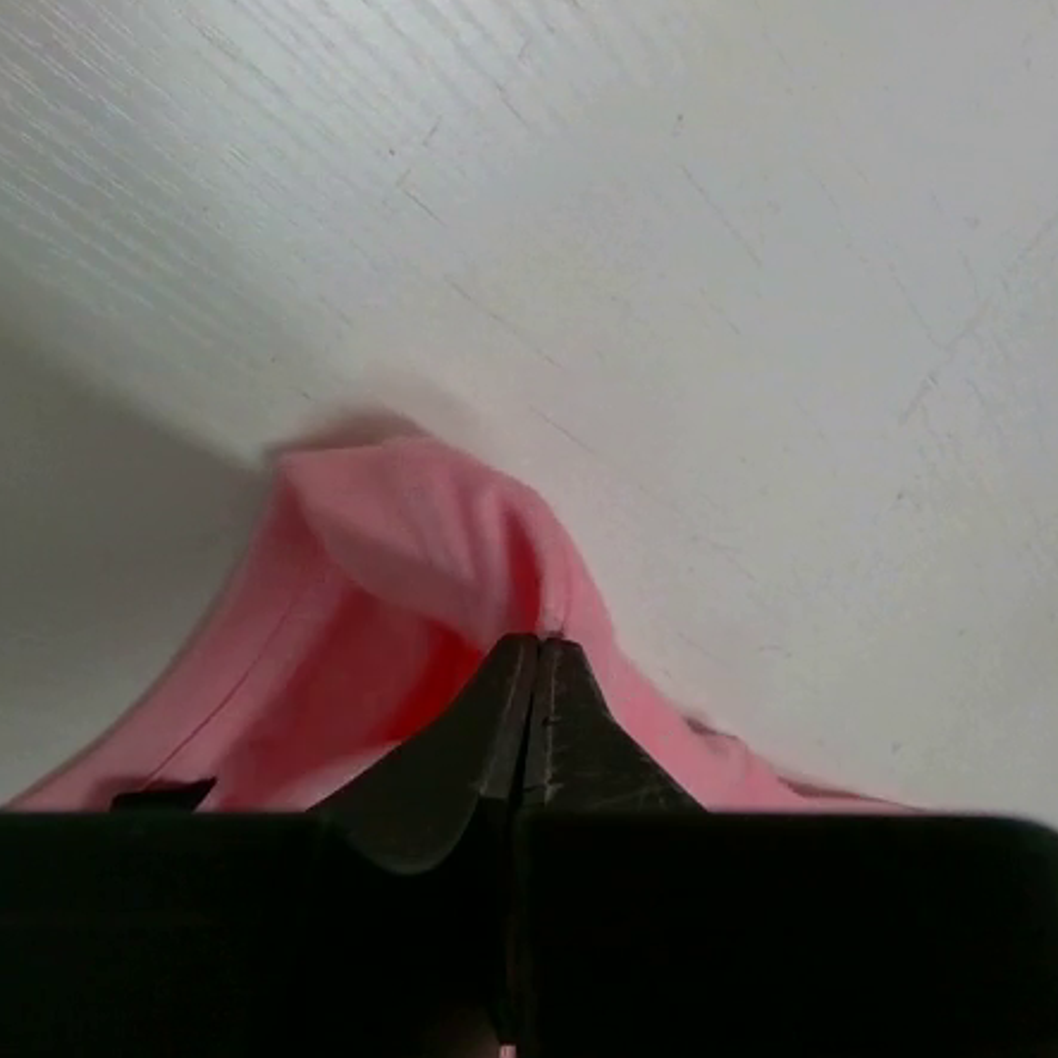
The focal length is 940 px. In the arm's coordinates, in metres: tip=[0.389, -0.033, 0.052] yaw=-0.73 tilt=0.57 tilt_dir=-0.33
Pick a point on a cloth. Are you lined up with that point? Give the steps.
Cloth: at (397, 555)
Going straight down, the gripper lands at: (477, 578)
Offset right in the picture: about -0.013 m
Offset up in the picture: about 0.007 m
Picture right, in the arm's axes = (cos(yaw), sin(yaw)) = (cos(-0.73), sin(-0.73)) = (0.745, -0.667)
Picture up, in the arm's axes = (-sin(yaw), cos(yaw)) = (0.667, 0.745)
Move = offset right * picture right + offset up * picture up = -0.013 * (0.745, -0.667) + 0.007 * (0.667, 0.745) = (-0.005, 0.014) m
New position = tip + move = (0.389, -0.033) + (-0.005, 0.014) = (0.384, -0.019) m
Distance to move = sqrt((-0.005)^2 + 0.014^2) = 0.015 m
Lined up (within 0.02 m)? 0.015 < 0.02, so yes
